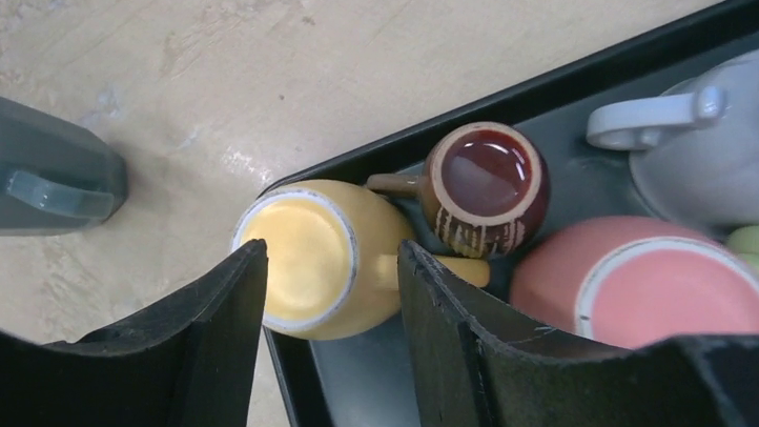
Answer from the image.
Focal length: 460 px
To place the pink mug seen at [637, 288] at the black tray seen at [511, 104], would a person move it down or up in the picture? up
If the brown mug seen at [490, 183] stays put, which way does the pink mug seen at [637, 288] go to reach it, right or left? left
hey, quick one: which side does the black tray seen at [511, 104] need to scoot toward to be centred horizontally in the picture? left
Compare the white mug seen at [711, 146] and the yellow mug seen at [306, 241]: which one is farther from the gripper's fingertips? the white mug
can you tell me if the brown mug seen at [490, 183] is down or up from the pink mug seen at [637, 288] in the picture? up
